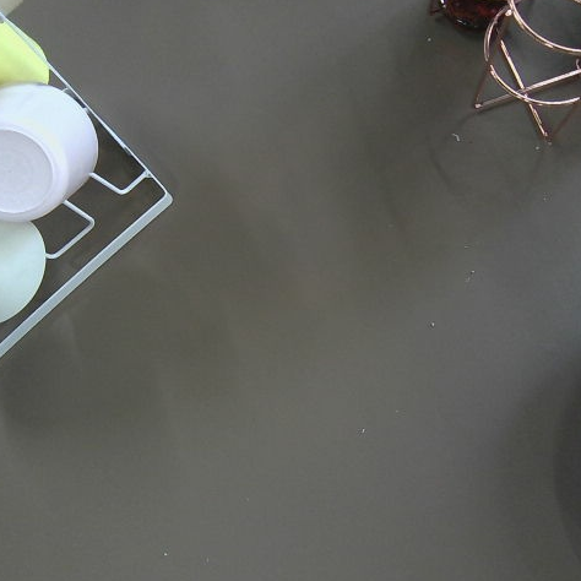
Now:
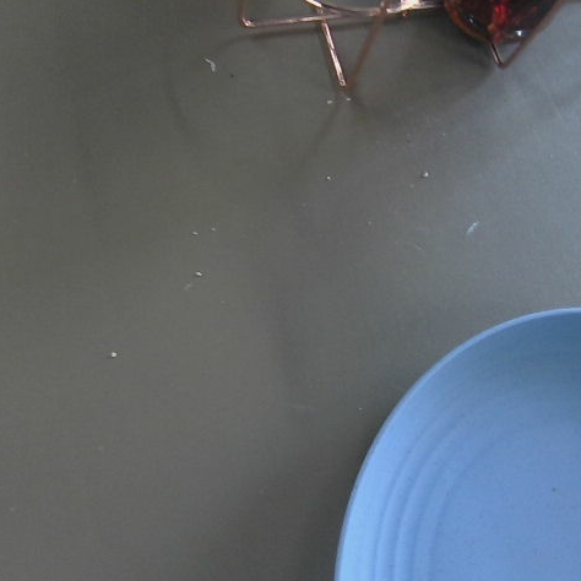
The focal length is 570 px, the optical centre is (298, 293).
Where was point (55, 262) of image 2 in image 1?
[388, 275]
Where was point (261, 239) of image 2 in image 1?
[507, 245]
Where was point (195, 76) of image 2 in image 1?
[448, 147]
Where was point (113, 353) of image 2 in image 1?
[432, 323]
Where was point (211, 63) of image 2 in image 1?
[456, 135]
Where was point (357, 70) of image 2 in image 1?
[553, 122]
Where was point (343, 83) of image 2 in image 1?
[546, 135]
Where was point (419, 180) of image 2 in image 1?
out of view
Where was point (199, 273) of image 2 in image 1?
[473, 271]
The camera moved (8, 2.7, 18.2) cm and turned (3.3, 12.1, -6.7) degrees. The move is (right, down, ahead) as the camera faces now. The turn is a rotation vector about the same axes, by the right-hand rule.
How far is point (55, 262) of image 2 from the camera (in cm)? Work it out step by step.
Match in image 1: (388, 275)
Lens distortion: small
Corrected for the turn = (388, 275) rotated by (-3.3, -12.1, 6.7) degrees = (267, 311)
Shift in x = 267 - 55 = 212 px
Pixels from centre = 267 - 298 = -31 px
Depth = (focal length * move right - pixels from centre * move ahead) / shift = (570 * 8 - (-31) * 18.2) / 212 = (4560 - (-564.2)) / 212 = 5124.2 / 212 = 24.2 cm
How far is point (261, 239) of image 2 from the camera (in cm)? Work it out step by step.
Match in image 1: (507, 245)
Lens distortion: small
Corrected for the turn = (507, 245) rotated by (-3.3, -12.1, 6.7) degrees = (380, 296)
Shift in x = 380 - 261 = 119 px
Pixels from centre = 380 - 298 = 82 px
Depth = (focal length * move right - pixels from centre * move ahead) / shift = (570 * 8 - 82 * 18.2) / 119 = (4560 - 1492.4) / 119 = 3067.6 / 119 = 25.8 cm
